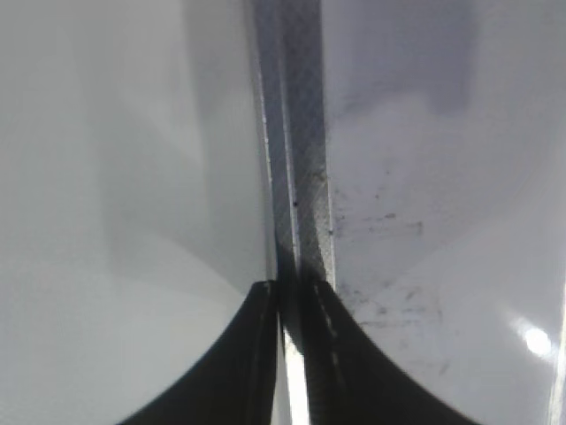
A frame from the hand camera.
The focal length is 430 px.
> What's the range from the camera to point (480, 230)?
Options: 0.319 meters | 0.122 meters | 0.515 meters | 0.197 meters
0.122 meters
> How far is point (270, 50) from me, looking through this camera?
Options: 0.188 meters | 0.056 meters | 0.103 meters
0.103 meters
> Point (1, 287) is less than 0.082 meters from camera, true?
Options: Yes | No
No
